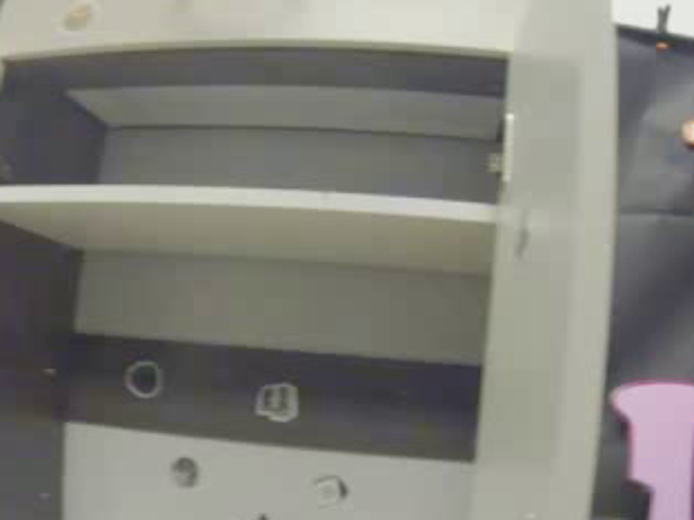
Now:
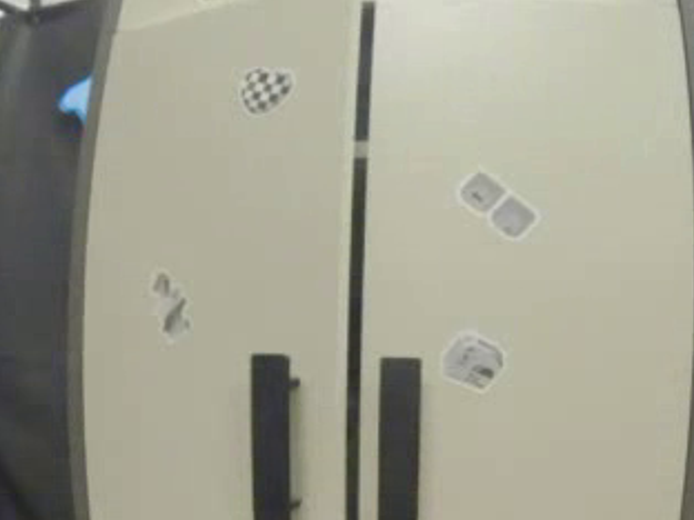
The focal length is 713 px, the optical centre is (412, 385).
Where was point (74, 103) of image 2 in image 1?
out of view
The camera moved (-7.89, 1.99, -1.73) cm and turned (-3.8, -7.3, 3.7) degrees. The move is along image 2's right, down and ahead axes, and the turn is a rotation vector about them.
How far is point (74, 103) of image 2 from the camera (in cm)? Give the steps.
Same point in image 1: out of view, so can't triangulate
Depth ≈ 109.8 cm
